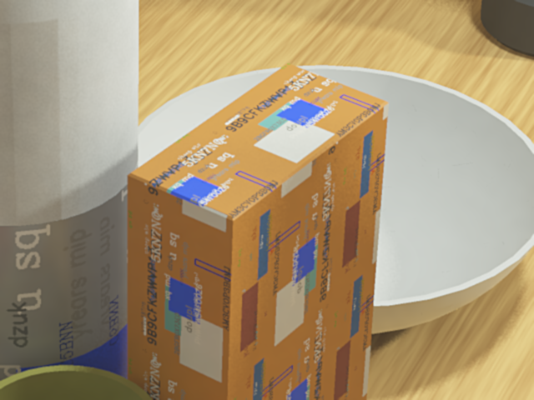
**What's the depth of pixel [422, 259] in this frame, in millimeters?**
The distance between the lens and pixel [422, 259] is 1020 millimetres.

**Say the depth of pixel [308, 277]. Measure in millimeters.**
The z-distance from the camera to pixel [308, 277] is 785 millimetres.

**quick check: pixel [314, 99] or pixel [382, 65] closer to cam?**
Looking at pixel [314, 99] and pixel [382, 65], what sits nearer the lens is pixel [314, 99].

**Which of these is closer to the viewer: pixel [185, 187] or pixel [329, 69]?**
Weighing pixel [185, 187] against pixel [329, 69] for camera distance, the nearer is pixel [185, 187].

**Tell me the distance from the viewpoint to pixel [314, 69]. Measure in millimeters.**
From the lens, pixel [314, 69] is about 1068 millimetres away.

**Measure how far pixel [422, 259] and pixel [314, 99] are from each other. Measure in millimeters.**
The actual distance between pixel [422, 259] and pixel [314, 99] is close to 246 millimetres.

